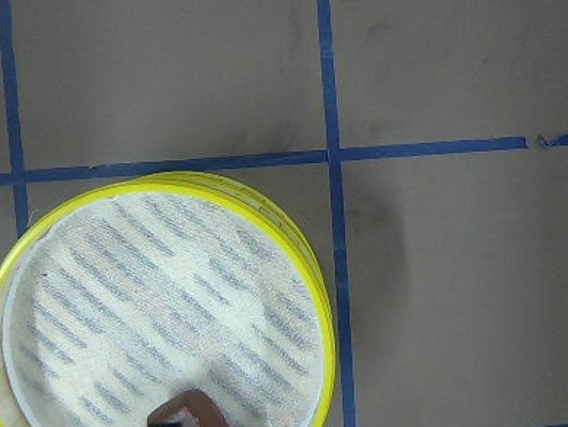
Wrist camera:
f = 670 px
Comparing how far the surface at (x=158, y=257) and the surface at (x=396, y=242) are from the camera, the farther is the surface at (x=396, y=242).
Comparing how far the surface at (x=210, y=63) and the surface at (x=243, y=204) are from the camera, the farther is the surface at (x=210, y=63).
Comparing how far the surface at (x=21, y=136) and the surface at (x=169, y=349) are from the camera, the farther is the surface at (x=21, y=136).
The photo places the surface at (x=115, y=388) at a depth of 464mm.
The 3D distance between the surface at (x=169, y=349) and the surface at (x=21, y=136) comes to 209mm.
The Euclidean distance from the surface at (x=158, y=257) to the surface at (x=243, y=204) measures 80mm.
